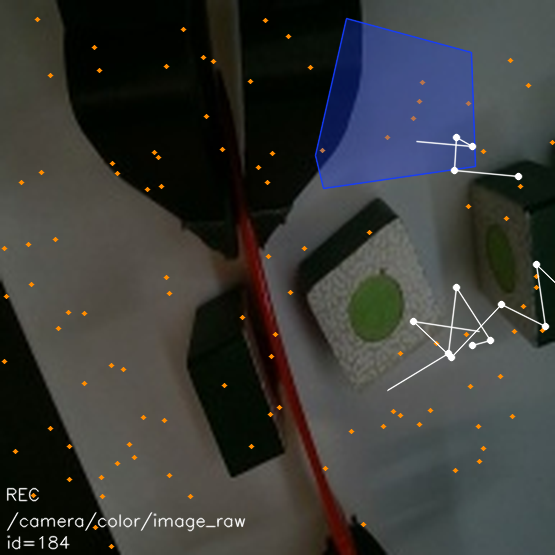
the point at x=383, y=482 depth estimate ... 18 centimeters.
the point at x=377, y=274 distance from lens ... 14 centimeters.
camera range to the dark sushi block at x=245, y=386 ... 13 centimeters.
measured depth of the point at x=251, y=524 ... 17 centimeters.
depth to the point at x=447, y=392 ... 17 centimeters.
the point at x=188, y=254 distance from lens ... 15 centimeters.
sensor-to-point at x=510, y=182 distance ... 14 centimeters.
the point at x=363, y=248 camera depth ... 13 centimeters.
